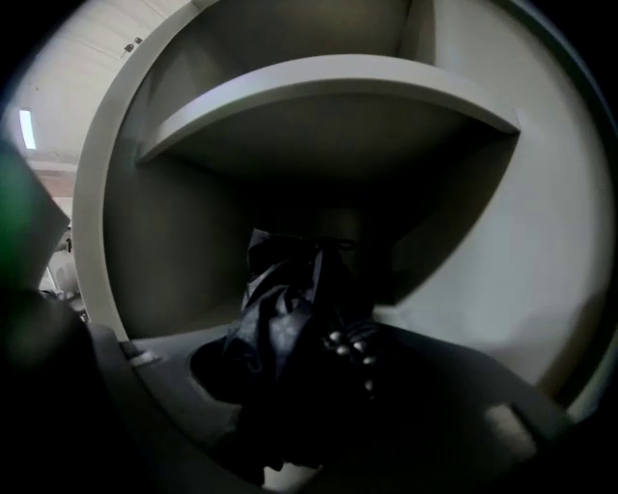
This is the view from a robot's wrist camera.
**The point at (407, 239) or the point at (246, 146), farther from camera? Answer in a sentence.**
The point at (407, 239) is farther.

**Let me know the depth of the point at (325, 220). Tell me briefly.**
Roughly 39.1 centimetres.

**Given 30 centimetres, is the point at (329, 140) nearer the camera than that?**
yes

**For the log: distance between the point at (410, 281) and the point at (329, 140)? Tell me briefly.**
Around 21.2 centimetres.

